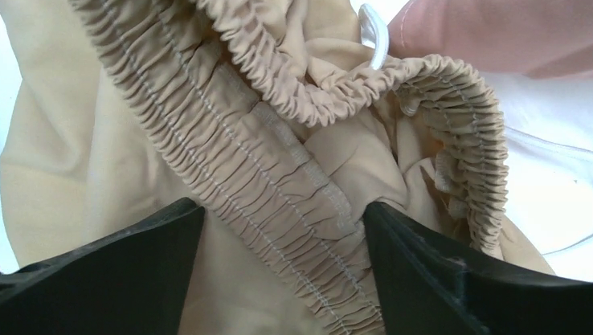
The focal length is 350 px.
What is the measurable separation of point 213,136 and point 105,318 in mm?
64

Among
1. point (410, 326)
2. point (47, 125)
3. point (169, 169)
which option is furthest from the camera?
point (47, 125)

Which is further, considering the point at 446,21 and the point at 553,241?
the point at 553,241

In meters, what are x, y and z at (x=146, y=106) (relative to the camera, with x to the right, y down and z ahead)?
(-0.048, -0.020, 0.110)

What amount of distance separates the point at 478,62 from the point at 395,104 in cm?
3.5

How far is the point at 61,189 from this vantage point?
152 millimetres

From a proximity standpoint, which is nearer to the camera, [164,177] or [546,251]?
[164,177]

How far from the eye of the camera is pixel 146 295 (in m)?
0.094

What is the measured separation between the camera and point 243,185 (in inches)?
4.98

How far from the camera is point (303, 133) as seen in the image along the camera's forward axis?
0.139 m

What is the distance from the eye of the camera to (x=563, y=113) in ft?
0.560

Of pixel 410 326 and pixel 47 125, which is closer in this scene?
pixel 410 326

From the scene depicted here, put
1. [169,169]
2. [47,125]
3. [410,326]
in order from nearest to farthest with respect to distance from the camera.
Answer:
[410,326] → [169,169] → [47,125]

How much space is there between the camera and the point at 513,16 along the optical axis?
10.7 centimetres

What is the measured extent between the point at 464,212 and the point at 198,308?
0.120 m

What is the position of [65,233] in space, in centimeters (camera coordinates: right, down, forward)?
(-10.3, 2.9, 15.1)

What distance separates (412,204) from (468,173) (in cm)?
2.7

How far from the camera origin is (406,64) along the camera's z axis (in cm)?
10.8

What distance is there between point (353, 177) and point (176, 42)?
83 millimetres

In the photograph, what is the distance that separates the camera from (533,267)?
0.159 metres

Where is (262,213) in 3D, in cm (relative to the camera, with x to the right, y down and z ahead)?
(-1.3, 1.7, 13.1)

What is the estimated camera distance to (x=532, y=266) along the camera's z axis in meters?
0.159

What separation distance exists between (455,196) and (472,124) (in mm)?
34
